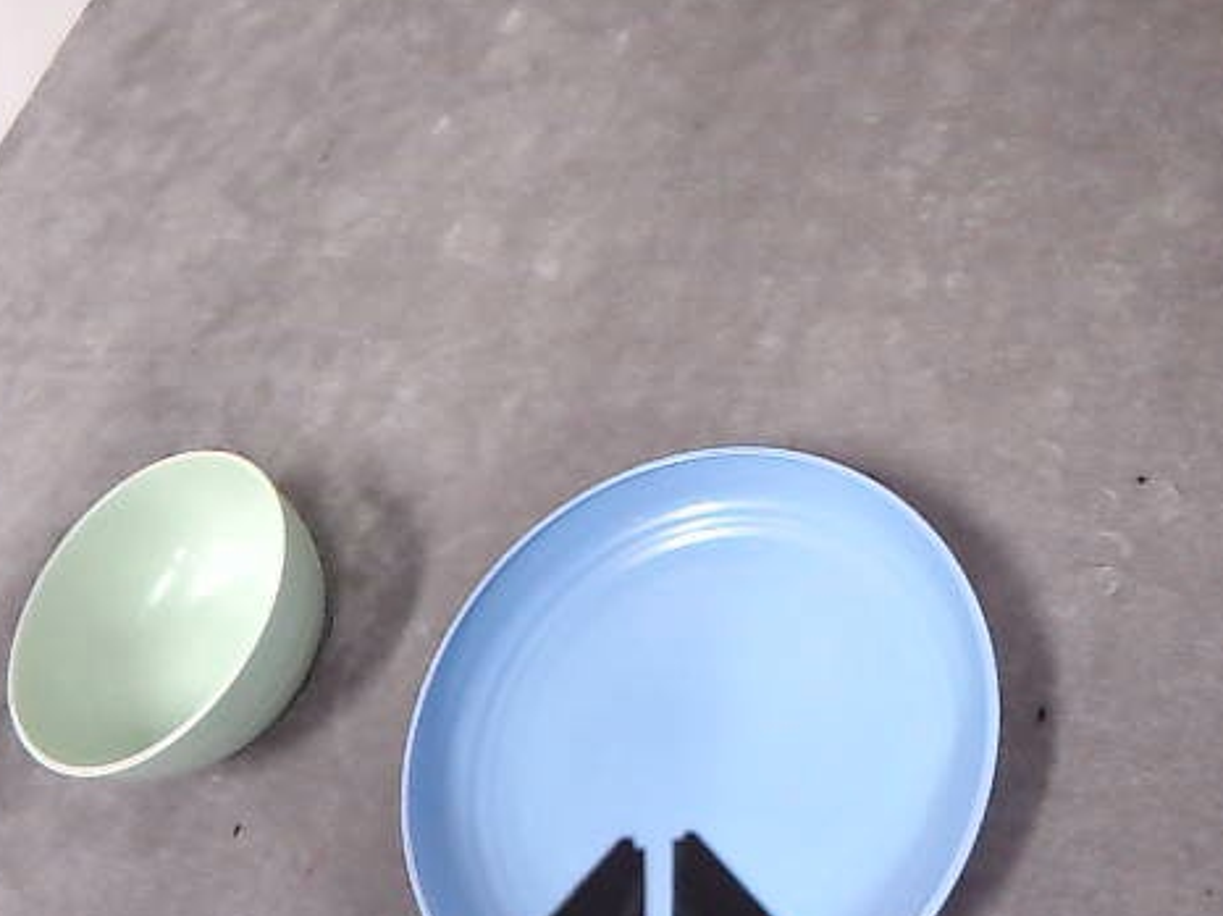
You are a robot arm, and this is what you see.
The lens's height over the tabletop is 13.3 inches.
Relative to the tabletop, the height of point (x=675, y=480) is 0.9 inches.
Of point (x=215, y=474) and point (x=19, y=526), point (x=215, y=474) is higher.
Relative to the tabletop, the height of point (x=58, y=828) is 0.0 inches.
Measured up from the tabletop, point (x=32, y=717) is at 1.9 inches.
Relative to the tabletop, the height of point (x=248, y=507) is 1.1 inches.
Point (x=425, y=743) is 1.1 inches above the tabletop.
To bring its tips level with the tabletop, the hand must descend 8.9 inches.
